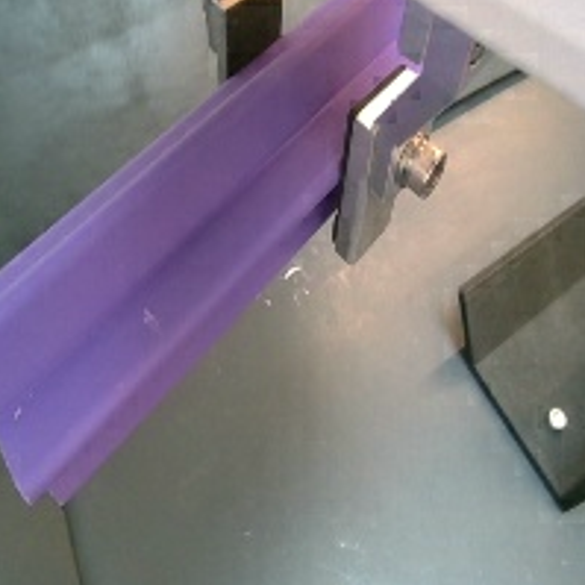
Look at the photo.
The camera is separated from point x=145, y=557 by 0.250 m.
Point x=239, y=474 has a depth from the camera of 0.271 m.
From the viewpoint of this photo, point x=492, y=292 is 0.296 m away.
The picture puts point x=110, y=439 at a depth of 0.112 m.
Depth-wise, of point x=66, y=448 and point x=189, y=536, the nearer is point x=66, y=448.
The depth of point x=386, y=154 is 0.120 m.
